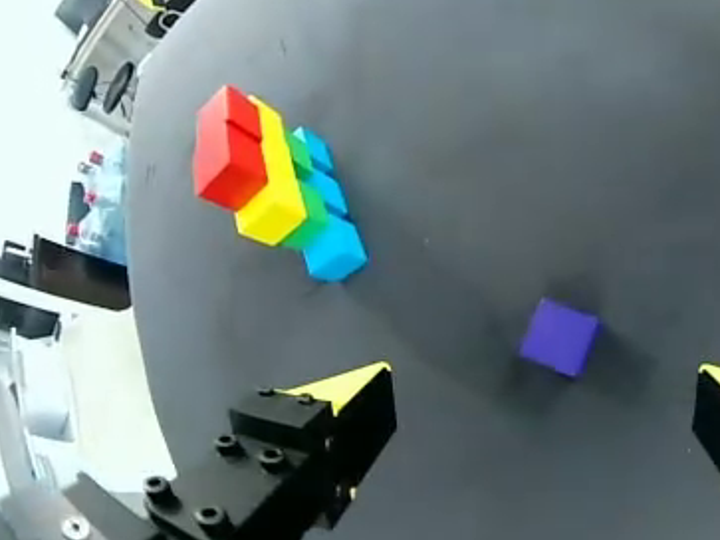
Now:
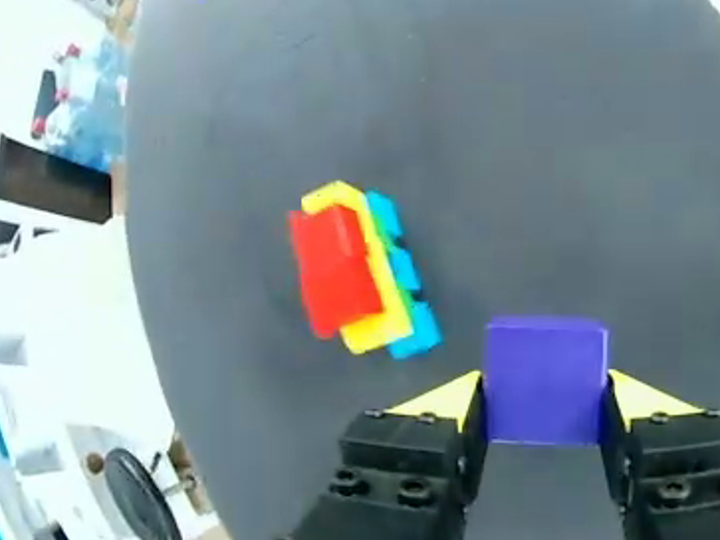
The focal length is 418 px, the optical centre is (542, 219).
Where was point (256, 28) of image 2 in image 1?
[226, 56]
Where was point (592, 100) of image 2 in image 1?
[498, 7]
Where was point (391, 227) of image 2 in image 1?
[319, 158]
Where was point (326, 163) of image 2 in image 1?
hidden
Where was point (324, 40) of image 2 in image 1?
[275, 44]
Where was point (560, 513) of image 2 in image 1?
[535, 475]
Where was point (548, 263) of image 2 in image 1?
[469, 154]
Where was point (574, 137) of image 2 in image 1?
[483, 40]
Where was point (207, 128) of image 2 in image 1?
[188, 144]
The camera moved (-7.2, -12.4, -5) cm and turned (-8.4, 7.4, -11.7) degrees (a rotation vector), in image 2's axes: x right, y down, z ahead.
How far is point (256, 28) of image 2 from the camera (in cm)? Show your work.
Same point in image 1: (226, 56)
Lens distortion: too large to triangulate
Estimated depth ≈ 33.8 cm
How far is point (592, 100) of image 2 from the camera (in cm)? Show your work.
Same point in image 1: (498, 7)
Lens distortion: too large to triangulate
Estimated depth ≈ 31.9 cm
